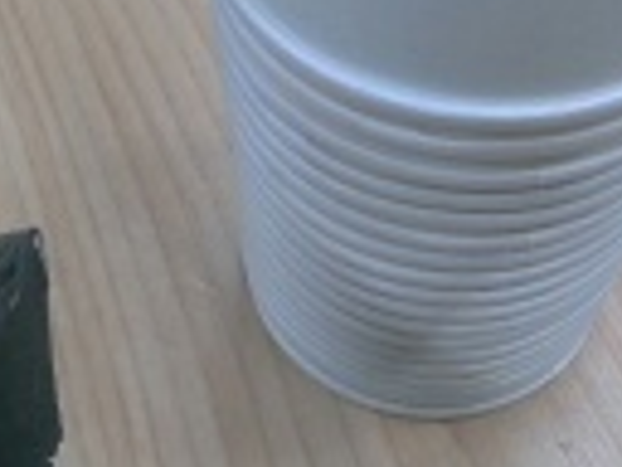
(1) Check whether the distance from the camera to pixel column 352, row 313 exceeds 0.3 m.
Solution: no
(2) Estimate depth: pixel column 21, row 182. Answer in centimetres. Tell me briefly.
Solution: The distance between the lens and pixel column 21, row 182 is 22.7 cm.
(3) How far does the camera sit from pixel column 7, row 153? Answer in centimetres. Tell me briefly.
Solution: Pixel column 7, row 153 is at a depth of 23.1 cm.
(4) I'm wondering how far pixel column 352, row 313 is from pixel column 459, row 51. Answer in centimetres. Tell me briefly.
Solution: Taking depth into account, pixel column 459, row 51 and pixel column 352, row 313 are 6.5 cm apart.
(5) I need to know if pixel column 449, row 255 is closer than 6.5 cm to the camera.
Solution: no
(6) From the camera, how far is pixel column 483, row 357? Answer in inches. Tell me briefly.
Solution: Pixel column 483, row 357 appears at a camera distance of 7.0 in.
